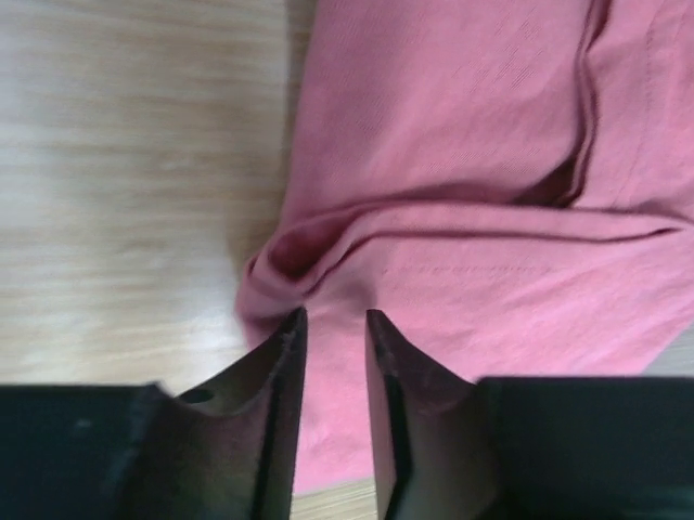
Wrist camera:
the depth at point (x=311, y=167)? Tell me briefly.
I'd estimate 11.3 cm.

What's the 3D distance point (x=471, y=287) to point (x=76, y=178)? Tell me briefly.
Estimated: 12.9 cm.

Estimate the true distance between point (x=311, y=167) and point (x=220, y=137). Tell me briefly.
That's roughly 2.4 cm.

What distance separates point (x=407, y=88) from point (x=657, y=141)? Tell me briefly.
Approximately 9.1 cm.

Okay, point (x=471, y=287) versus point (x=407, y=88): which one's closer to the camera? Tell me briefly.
Point (x=407, y=88) is nearer.

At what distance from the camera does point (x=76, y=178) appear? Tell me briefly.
10.0 cm or so.

